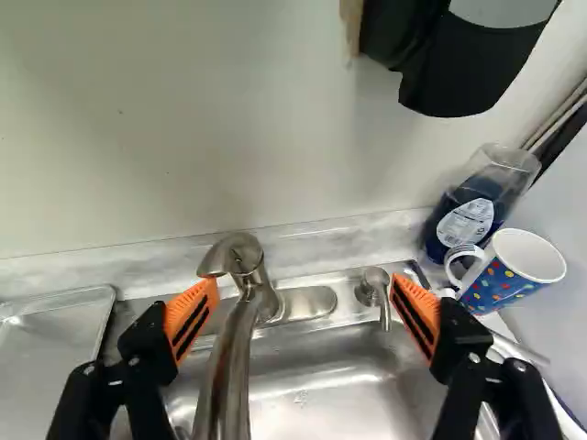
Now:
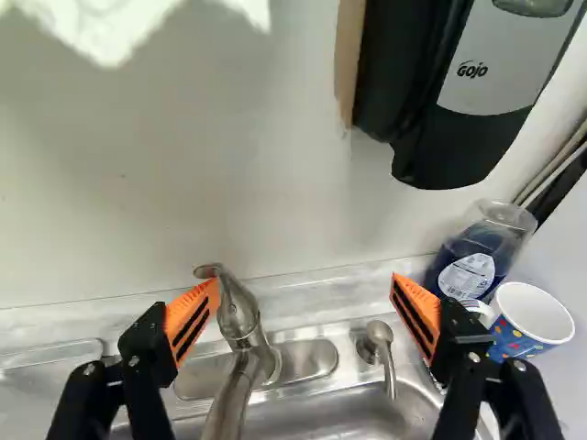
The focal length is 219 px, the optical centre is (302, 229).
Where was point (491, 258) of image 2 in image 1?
[491, 203]
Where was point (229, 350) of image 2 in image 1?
[236, 293]
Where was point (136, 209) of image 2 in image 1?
[136, 149]
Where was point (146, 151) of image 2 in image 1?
[141, 81]
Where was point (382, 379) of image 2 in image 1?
[378, 318]
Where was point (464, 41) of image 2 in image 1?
out of view
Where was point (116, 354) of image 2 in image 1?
[129, 298]
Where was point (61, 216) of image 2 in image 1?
[62, 157]
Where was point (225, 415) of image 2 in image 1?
[235, 330]
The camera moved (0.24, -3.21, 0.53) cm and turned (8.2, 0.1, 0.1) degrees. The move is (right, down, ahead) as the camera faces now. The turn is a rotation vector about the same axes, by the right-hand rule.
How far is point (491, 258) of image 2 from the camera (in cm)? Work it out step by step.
Same point in image 1: (491, 203)
Lens distortion: small
Without the rotation = (491, 203) rotated by (-8.2, -0.1, -0.1) degrees = (489, 234)
Disparity in y = 234 - 258 = -24 px
Pixels from centre = 234 - 229 = 5 px
Depth = (focal length × move down - pixels from centre × move ahead) / disparity = (219 × (-3.21) - 5 × 0.53) / (-24) = (-702.99 - 2.65) / (-24) = -705.64 / (-24) = 29.4 cm
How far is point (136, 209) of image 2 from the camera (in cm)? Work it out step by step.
Same point in image 1: (136, 149)
Lens distortion: small
Without the rotation = (136, 149) rotated by (-8.2, -0.1, -0.1) degrees = (142, 183)
Disparity in y = 183 - 209 = -26 px
Pixels from centre = 183 - 229 = -46 px
Depth = (focal length × move down - pixels from centre × move ahead) / disparity = (219 × (-3.21) - (-46) × 0.53) / (-26) = (-702.99 - (-24.38)) / (-26) = -678.61 / (-26) = 26.1 cm
